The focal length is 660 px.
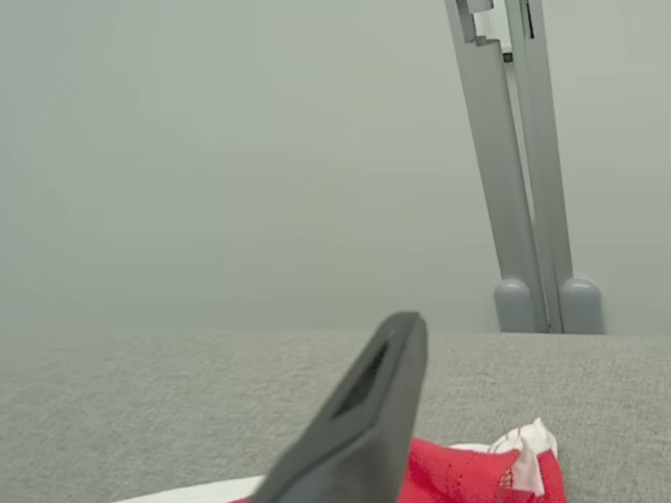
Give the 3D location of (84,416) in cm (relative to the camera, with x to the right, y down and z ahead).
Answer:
(-12.1, 8.3, 37.1)

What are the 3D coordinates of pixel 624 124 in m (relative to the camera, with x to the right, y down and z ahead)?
(0.235, -0.107, 0.510)

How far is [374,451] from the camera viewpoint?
8.3 cm

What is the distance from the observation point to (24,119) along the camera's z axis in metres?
0.843

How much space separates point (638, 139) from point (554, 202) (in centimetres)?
9.8

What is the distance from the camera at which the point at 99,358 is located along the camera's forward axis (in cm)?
43.8

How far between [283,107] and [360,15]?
126mm

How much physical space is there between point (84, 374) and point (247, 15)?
1.190 ft

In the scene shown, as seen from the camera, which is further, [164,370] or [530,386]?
[164,370]

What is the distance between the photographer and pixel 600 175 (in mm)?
541

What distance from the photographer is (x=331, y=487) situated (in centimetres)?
7.7

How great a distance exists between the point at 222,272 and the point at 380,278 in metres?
0.201

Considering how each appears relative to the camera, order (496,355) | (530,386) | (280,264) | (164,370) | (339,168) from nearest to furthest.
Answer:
(530,386) → (496,355) → (164,370) → (339,168) → (280,264)

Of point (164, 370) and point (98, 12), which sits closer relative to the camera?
point (164, 370)

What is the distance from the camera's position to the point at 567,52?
509 mm

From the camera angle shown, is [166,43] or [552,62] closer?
[552,62]

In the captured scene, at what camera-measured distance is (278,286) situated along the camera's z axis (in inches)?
31.11

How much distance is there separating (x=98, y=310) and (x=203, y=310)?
16.9cm

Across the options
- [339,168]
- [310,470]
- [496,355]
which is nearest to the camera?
[310,470]

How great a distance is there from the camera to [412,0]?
0.556m

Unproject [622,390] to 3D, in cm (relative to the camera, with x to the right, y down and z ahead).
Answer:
(12.3, 6.1, 26.6)

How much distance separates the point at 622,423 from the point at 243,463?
15.9 cm

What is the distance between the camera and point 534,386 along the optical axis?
0.288m
